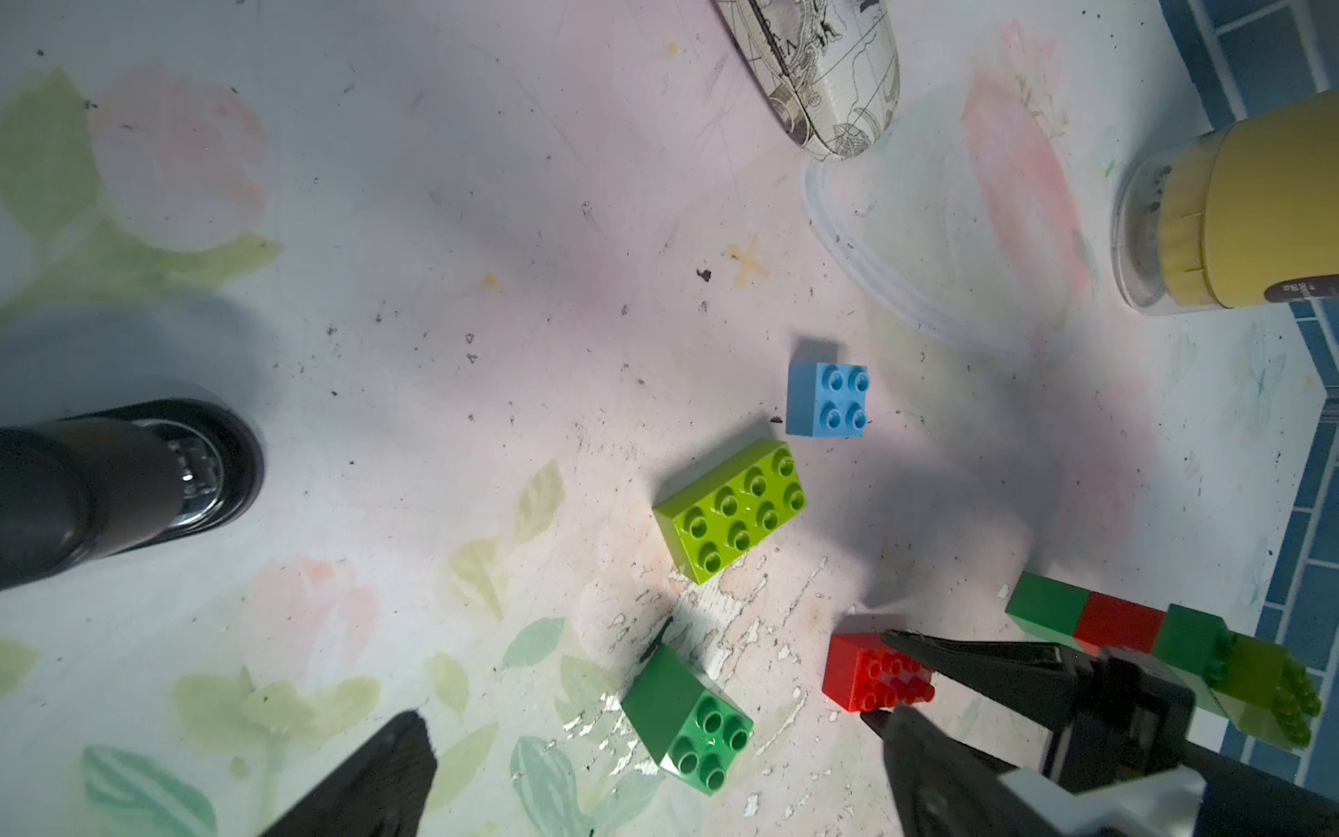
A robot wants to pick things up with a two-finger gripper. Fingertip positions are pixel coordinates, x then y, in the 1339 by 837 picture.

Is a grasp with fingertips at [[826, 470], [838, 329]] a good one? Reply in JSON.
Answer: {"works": true}

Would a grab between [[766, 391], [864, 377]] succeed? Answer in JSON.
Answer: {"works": true}

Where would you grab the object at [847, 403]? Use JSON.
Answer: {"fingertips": [[819, 450], [826, 349]]}

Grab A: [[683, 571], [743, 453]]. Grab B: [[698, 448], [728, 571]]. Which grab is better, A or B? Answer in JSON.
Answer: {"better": "B", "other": "finger_hits_object"}

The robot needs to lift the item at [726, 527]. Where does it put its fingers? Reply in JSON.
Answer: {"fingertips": [[699, 422], [750, 579]]}

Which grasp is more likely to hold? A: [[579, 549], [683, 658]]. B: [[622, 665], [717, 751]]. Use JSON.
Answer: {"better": "B", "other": "finger_hits_object"}

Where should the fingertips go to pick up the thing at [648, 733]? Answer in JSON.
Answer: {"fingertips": [[623, 784], [717, 622]]}

